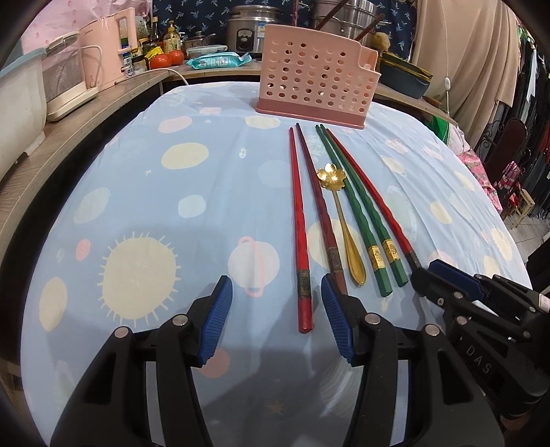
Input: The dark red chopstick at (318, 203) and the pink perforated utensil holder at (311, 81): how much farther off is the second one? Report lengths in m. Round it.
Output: 0.08 m.
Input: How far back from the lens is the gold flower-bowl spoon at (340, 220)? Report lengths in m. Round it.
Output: 0.17 m.
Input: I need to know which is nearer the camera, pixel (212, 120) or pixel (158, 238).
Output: Pixel (158, 238).
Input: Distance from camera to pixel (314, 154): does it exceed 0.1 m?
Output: Yep.
